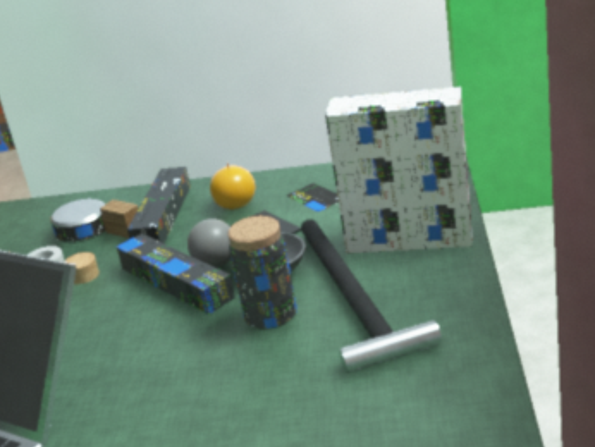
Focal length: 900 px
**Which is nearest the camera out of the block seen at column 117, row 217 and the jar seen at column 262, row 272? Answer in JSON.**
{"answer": "jar"}

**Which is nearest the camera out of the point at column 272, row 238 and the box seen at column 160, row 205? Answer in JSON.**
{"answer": "point at column 272, row 238"}

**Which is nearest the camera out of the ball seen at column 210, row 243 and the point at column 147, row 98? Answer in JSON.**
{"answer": "ball seen at column 210, row 243"}

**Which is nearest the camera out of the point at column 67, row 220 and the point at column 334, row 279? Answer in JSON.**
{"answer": "point at column 334, row 279"}

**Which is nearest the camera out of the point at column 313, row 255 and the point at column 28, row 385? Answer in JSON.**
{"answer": "point at column 28, row 385"}

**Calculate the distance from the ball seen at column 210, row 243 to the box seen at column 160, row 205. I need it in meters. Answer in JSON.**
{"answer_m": 0.19}

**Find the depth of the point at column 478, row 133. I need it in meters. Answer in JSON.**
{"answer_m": 2.56}

